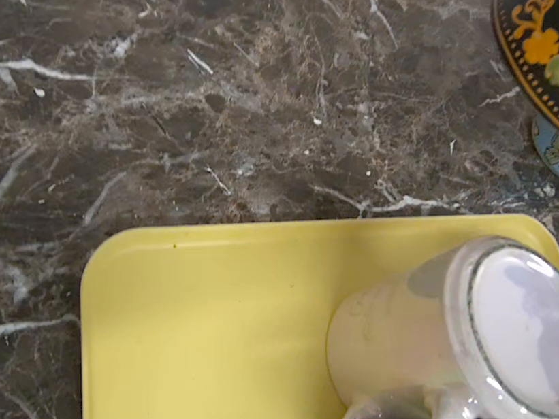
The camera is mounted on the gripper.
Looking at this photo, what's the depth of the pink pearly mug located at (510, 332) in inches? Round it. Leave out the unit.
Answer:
8
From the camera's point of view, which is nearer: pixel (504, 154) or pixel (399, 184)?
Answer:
pixel (399, 184)
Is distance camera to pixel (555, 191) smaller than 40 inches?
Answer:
yes
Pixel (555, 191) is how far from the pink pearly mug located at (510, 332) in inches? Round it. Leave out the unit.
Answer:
12
